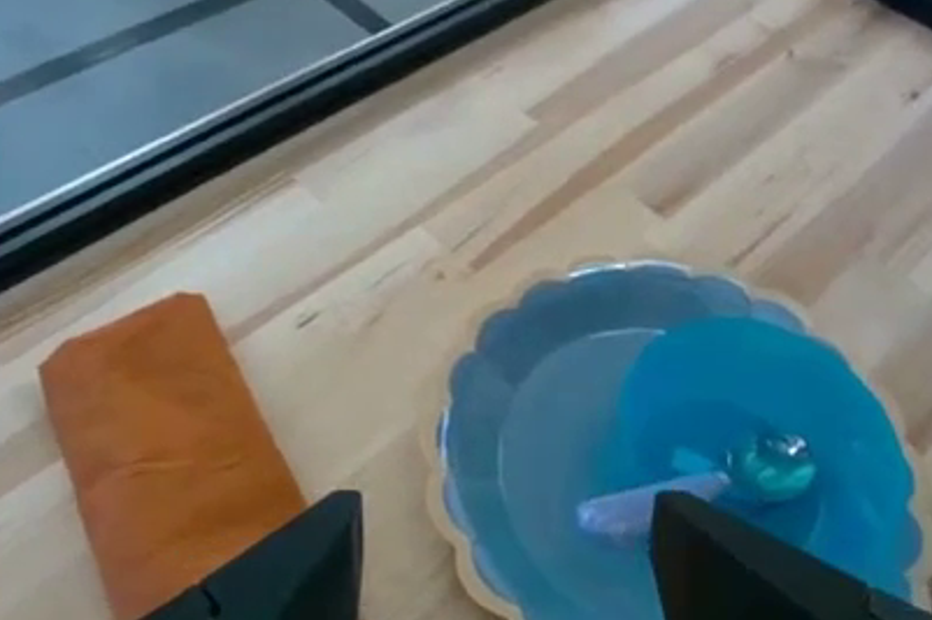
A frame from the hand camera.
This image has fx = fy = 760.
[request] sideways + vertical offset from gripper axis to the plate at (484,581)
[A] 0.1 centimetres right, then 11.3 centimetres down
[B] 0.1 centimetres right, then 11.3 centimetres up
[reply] A
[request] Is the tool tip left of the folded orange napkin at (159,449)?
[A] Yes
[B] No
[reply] B
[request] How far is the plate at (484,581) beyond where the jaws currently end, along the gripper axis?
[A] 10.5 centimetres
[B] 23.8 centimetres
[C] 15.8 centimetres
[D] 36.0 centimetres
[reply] C
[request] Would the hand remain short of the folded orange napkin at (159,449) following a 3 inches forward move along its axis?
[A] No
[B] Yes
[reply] B
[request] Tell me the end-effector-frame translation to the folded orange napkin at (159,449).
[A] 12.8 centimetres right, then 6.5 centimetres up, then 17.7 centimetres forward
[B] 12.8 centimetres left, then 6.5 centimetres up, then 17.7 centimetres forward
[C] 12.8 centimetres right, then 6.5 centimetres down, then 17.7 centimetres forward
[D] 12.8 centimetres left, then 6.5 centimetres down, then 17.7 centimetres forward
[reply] D
